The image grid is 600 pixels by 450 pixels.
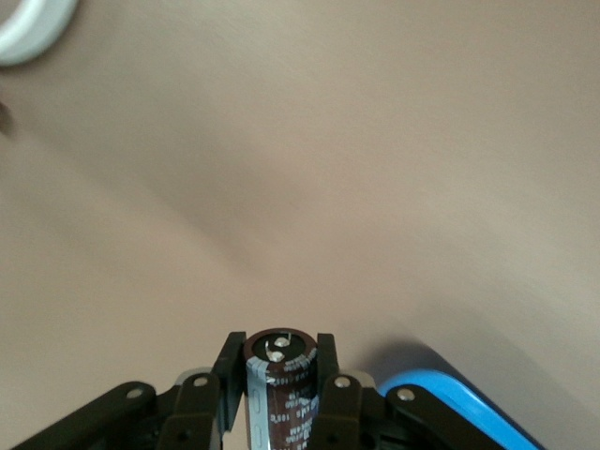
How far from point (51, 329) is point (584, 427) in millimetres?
453

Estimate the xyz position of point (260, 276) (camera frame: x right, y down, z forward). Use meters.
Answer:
(-0.034, 0.037, 0.286)

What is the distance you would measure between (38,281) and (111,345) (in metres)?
0.083

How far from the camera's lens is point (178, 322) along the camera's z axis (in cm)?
30.5

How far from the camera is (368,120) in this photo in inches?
9.78

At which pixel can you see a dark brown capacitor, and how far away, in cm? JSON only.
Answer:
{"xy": [279, 384], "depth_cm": 12.9}

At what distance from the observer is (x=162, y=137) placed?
269 mm

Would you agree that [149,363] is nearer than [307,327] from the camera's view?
No

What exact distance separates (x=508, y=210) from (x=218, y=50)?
229 millimetres

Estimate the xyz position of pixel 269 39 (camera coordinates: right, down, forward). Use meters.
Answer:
(-0.023, -0.128, 0.244)

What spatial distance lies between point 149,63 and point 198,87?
0.039m

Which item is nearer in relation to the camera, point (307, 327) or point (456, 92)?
point (456, 92)

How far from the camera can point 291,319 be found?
29.1 cm

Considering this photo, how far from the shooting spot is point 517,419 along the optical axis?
0.287 m

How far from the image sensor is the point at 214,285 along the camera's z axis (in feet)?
0.960

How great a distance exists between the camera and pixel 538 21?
0.222m

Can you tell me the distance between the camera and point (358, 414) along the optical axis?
0.097m

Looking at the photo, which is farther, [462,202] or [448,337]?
[448,337]
